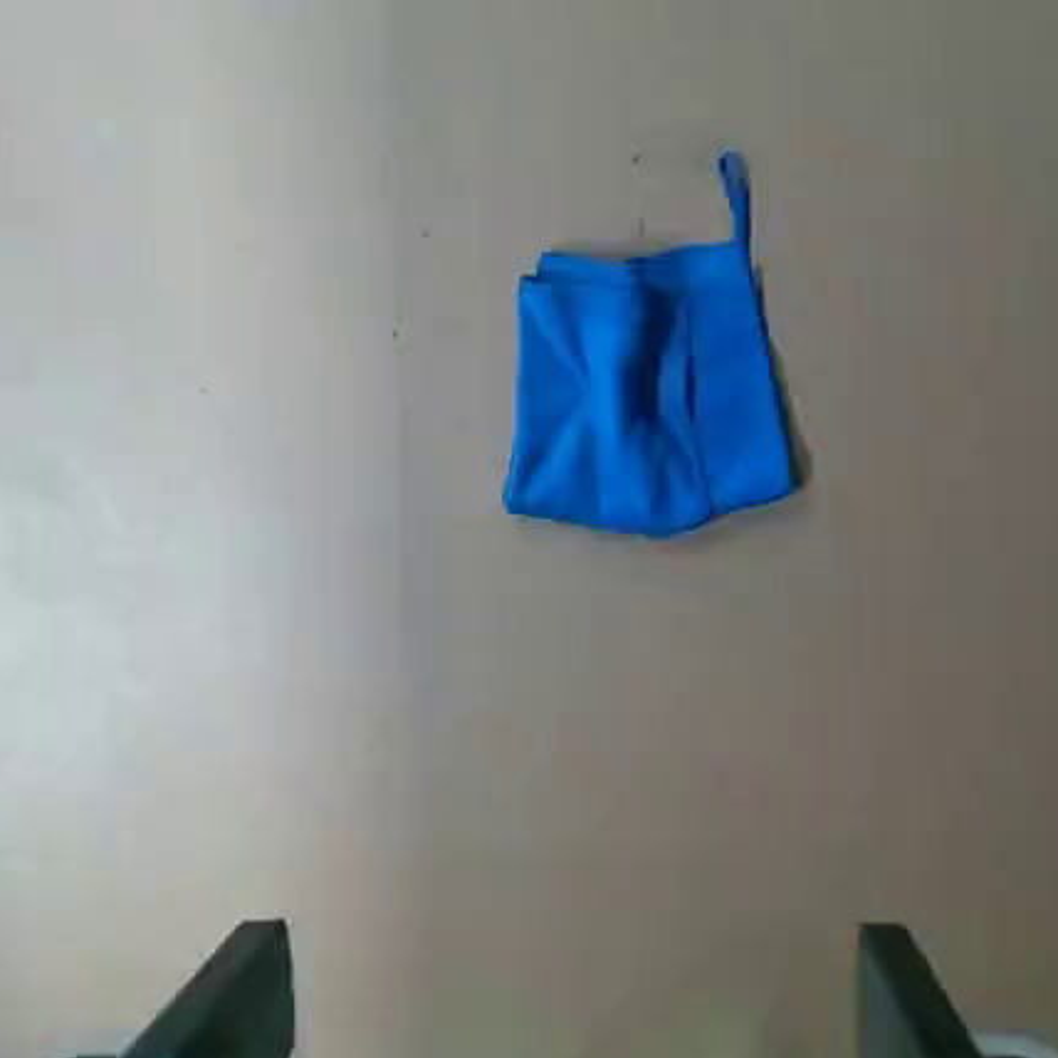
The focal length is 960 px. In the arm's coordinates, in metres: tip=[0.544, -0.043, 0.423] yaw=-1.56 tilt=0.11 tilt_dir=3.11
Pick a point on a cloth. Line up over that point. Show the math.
Cloth: at (648, 414)
Spot straight below the gripper: (624, 532)
Gap right in the image ≈ 0.015 m
Gap up in the image ≈ 0.066 m
Image right, in the arm's axes = (cos(yaw), sin(yaw)) = (cos(-1.56), sin(-1.56)) = (0.011, -1.000)
Image up, in the arm's axes = (-sin(yaw), cos(yaw)) = (1.000, 0.011)
Move = gap right × image right + gap up × image up = 0.015 × (0.011, -1.000) + 0.066 × (1.000, 0.011) = (0.066, -0.014) m
New position = tip + move = (0.544, -0.043) + (0.066, -0.014) = (0.610, -0.057) m
Distance to move = √(0.066² + (-0.014)²) = 0.067 m
Lined up before the move (within 0.02 m)? 0.067 ≥ 0.02, so no
